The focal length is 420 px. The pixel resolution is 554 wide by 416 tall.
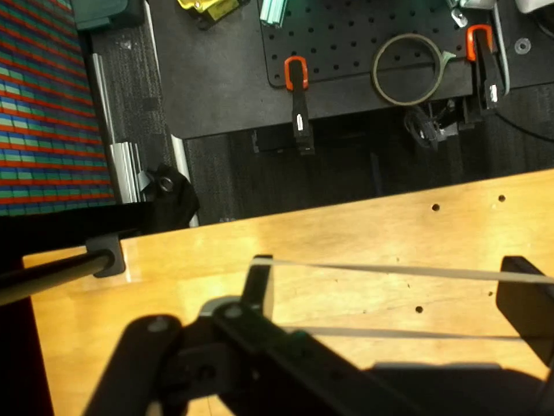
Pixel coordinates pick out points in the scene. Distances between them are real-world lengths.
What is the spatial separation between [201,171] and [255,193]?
21.2cm

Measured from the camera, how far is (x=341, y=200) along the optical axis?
1.470m

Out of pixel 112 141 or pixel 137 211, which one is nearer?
pixel 137 211

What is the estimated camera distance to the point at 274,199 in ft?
4.950

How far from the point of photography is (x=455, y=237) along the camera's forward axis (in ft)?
1.740

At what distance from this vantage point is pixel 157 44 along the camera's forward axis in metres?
0.591

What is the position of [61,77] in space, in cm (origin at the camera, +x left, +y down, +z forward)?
(63.1, -38.4, 129.5)

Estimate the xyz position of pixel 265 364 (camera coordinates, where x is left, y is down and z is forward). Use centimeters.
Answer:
(0.2, 3.4, 9.2)

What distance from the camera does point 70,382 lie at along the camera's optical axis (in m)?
0.628

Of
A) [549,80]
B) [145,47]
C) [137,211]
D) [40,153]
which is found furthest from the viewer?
[145,47]

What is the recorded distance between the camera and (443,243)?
53.3 cm

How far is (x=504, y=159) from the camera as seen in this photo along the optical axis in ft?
4.499

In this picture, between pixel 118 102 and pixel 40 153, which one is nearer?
pixel 40 153

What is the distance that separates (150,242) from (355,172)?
3.217 feet

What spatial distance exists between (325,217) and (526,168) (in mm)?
1122

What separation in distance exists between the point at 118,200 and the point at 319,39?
3.694ft

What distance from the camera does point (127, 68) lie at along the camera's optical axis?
60.40 inches

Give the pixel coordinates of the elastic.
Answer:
(409, 270)
